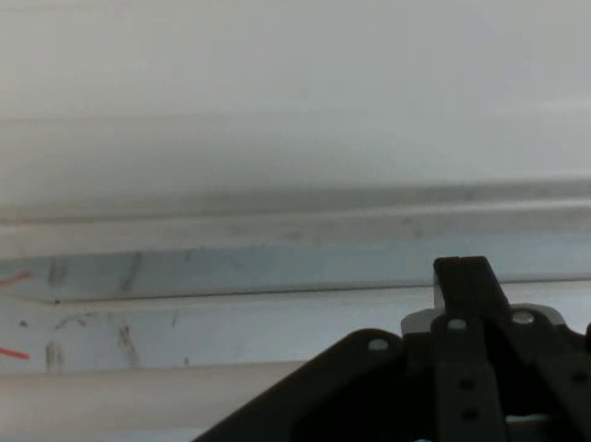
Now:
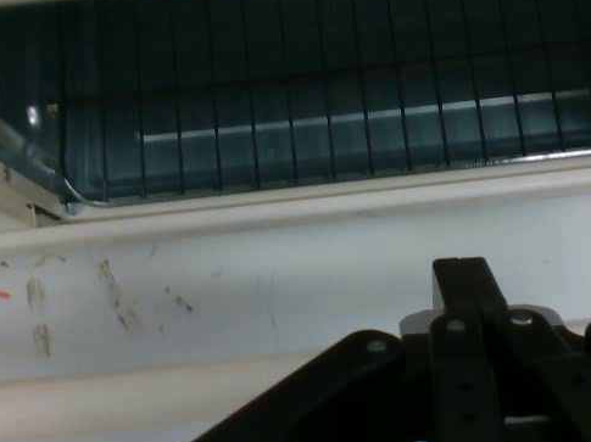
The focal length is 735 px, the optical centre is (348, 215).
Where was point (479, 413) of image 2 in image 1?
on the gripper
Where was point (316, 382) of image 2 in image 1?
on the gripper
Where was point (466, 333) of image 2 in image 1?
on the gripper
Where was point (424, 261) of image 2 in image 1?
hidden
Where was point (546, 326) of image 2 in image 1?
on the gripper
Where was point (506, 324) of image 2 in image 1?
on the gripper
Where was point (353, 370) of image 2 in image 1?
on the gripper
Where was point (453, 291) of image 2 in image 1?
on the gripper
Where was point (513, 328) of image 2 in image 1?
on the gripper
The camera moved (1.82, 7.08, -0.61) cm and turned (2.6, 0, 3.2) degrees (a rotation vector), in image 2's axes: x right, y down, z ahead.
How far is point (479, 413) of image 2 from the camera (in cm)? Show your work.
Same point in image 1: it moves with the camera, so can't triangulate
Depth ≈ 11.1 cm
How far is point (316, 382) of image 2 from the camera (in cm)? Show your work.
Same point in image 1: it moves with the camera, so can't triangulate
Depth ≈ 12.7 cm
